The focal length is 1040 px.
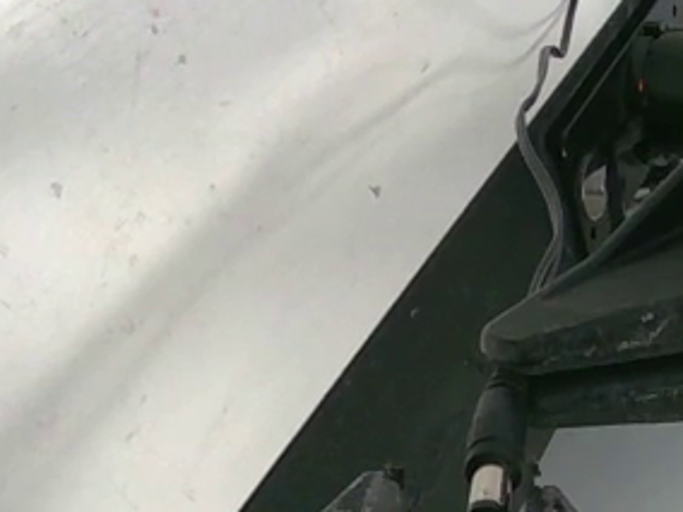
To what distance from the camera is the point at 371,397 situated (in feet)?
1.143

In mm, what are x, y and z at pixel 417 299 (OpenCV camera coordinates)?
(27, 15, 368)

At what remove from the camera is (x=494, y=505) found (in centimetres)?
13.7

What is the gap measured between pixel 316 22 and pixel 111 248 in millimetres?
100

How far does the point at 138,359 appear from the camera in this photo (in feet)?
0.880

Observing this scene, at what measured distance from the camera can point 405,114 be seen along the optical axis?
0.357 m

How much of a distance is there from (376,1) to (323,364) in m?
0.115

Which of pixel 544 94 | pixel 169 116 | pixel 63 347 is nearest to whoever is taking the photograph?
pixel 63 347

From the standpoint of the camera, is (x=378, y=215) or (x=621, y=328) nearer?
(x=621, y=328)

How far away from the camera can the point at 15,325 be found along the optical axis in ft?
0.786

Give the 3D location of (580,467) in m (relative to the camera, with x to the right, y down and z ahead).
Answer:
(0.116, 0.102, 0.488)

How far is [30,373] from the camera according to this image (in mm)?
243

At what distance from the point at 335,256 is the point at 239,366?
2.07 inches

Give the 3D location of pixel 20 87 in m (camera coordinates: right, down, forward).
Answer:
(-0.067, -0.035, 0.239)

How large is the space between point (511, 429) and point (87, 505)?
14.1cm

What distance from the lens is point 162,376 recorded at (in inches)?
10.79

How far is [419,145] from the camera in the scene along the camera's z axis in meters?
0.365

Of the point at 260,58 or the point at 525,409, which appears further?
the point at 260,58

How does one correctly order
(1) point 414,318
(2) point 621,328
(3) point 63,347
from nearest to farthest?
(2) point 621,328, (3) point 63,347, (1) point 414,318

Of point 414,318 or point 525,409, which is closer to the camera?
point 525,409

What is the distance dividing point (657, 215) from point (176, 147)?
5.38 inches

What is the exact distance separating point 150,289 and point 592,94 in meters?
0.259

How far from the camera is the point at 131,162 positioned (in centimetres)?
26.4
